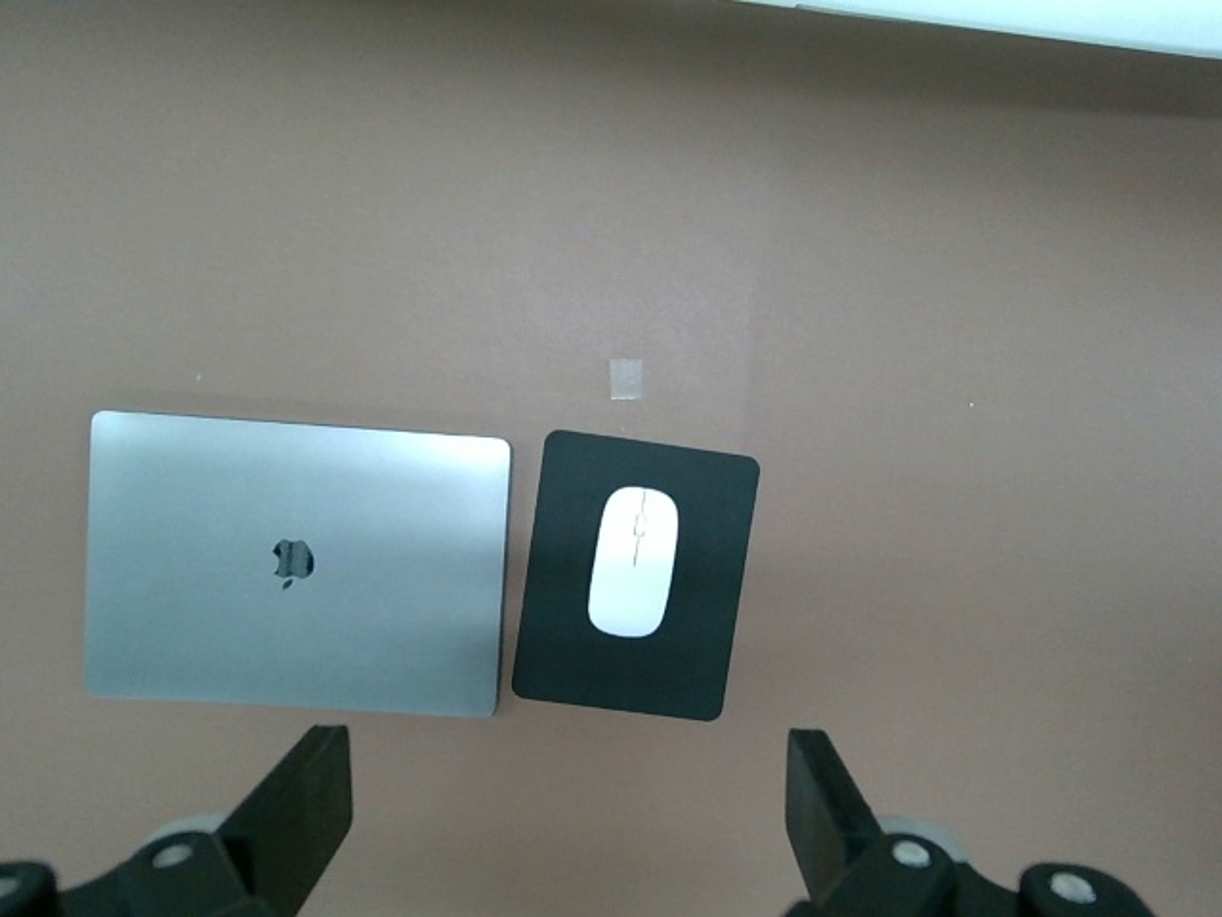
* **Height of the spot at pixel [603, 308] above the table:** 0 millimeters
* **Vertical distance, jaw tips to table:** 396 millimeters
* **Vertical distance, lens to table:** 556 millimeters
